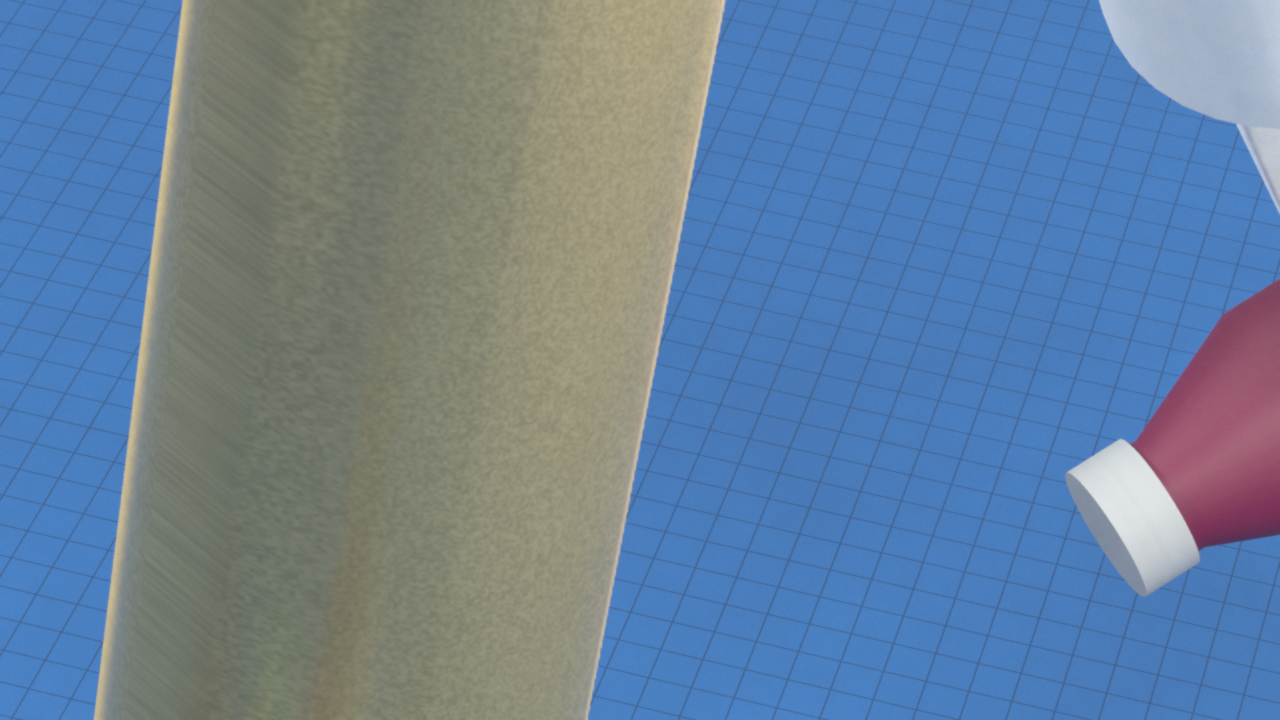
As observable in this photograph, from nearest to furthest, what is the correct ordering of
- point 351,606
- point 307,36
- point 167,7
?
point 307,36 → point 351,606 → point 167,7

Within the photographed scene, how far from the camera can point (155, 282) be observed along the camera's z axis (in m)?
0.666

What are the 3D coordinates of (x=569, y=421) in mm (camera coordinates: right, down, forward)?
(-10, 8, 653)

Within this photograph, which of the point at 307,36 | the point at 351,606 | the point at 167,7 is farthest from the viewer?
the point at 167,7

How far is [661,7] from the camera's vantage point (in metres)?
0.621

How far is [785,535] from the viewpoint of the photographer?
1.331 meters

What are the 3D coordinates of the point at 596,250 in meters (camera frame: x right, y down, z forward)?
(-0.006, -0.015, 0.638)

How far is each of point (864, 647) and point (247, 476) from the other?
0.656 meters

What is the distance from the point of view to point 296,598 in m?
0.660

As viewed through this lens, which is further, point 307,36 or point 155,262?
point 155,262

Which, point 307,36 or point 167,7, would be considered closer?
point 307,36

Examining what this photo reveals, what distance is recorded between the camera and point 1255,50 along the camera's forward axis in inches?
32.93

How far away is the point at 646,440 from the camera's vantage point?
1360 mm

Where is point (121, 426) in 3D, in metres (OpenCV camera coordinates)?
(-0.147, 0.019, 1.351)

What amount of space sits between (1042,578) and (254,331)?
70.4 cm

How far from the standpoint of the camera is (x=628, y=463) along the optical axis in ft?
2.208

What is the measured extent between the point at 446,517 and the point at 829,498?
27.47 inches

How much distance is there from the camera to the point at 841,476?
135.3 centimetres

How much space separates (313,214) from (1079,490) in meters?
0.368

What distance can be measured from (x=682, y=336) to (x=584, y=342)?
753 millimetres

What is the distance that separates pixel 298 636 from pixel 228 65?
8.5cm

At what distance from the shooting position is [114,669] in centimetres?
69.7

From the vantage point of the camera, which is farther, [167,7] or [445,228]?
[167,7]
